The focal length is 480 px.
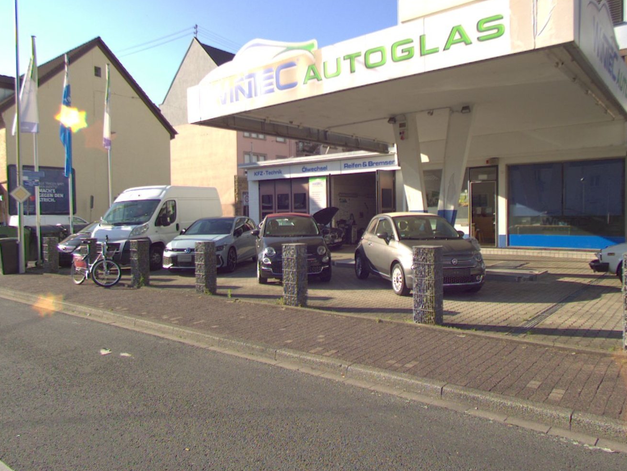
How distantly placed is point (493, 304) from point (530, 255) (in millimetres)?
8853

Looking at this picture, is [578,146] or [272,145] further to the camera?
[272,145]

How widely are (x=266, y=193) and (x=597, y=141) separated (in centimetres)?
1498

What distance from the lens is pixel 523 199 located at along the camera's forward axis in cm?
1634

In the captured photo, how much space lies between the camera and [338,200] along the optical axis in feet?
76.7

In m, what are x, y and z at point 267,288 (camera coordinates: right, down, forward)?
(-0.96, 1.07, 9.95)

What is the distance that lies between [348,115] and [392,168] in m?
7.66

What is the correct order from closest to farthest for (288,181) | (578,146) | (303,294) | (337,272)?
(303,294) < (337,272) < (578,146) < (288,181)

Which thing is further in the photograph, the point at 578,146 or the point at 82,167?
the point at 82,167

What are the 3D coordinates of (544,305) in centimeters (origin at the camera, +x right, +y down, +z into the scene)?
(359, 106, 764)

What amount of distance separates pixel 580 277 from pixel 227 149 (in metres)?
34.2

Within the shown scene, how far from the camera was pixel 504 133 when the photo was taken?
1587 centimetres

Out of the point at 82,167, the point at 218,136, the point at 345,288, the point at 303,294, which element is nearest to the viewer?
the point at 303,294

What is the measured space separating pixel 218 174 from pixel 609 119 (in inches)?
1296

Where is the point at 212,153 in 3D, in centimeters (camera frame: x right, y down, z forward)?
(-907, -713, 4252)

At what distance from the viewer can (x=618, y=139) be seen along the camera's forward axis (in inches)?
551

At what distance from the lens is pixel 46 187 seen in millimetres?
28345

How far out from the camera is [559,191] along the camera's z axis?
51.4 ft

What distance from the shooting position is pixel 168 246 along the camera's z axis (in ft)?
40.2

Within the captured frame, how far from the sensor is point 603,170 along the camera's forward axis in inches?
587

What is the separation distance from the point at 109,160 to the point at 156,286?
23928mm

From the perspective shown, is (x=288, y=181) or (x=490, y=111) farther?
(x=288, y=181)

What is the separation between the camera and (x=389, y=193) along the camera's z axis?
66.2 ft
